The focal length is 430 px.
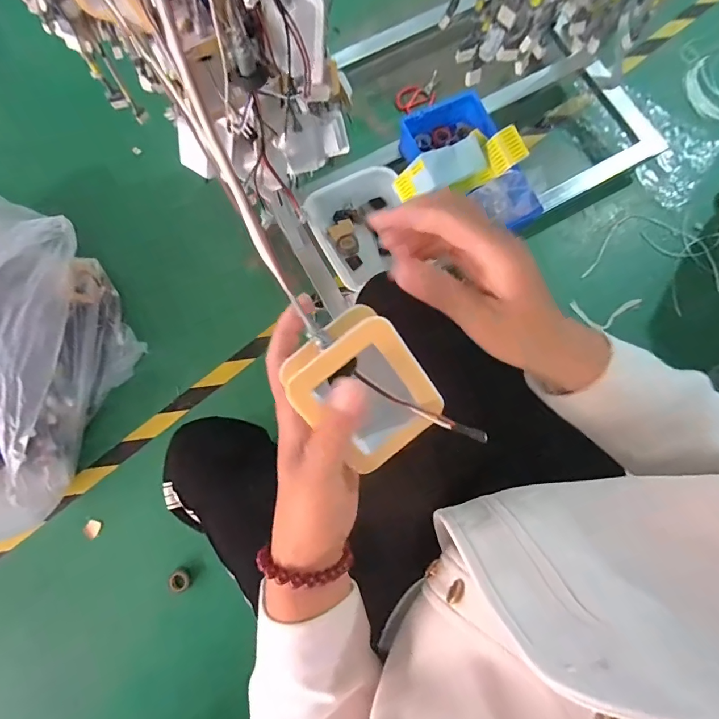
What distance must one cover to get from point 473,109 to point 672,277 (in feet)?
2.195

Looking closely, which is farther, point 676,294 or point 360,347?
point 676,294

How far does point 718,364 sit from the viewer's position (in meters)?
1.125

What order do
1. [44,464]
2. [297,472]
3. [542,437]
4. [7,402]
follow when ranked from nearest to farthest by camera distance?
[297,472]
[542,437]
[7,402]
[44,464]

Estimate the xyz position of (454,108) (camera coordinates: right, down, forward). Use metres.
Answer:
(0.237, -0.627, 1.081)

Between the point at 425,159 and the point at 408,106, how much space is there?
0.315m

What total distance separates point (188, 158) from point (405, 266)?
0.370 m

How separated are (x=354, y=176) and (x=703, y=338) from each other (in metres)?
0.988

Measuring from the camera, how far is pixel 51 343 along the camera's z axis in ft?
2.619

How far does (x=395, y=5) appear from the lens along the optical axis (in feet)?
3.650

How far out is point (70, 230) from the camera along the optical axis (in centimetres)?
90.1

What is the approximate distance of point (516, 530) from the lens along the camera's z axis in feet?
0.796

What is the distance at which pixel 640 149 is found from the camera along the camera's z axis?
3.666ft

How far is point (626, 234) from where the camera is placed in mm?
1139

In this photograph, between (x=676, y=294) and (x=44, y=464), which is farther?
(x=676, y=294)

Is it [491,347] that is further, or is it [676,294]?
[676,294]

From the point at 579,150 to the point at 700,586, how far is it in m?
1.327

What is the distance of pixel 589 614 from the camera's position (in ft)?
0.618

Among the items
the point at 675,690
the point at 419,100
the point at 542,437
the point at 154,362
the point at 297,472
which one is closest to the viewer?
the point at 675,690

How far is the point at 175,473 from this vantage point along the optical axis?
60.7cm

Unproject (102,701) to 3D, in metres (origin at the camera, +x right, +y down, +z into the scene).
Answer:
(-0.754, 1.003, 1.272)

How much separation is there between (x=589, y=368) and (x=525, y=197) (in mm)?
804

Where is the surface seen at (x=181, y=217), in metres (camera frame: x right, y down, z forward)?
(-0.466, -0.372, 1.133)
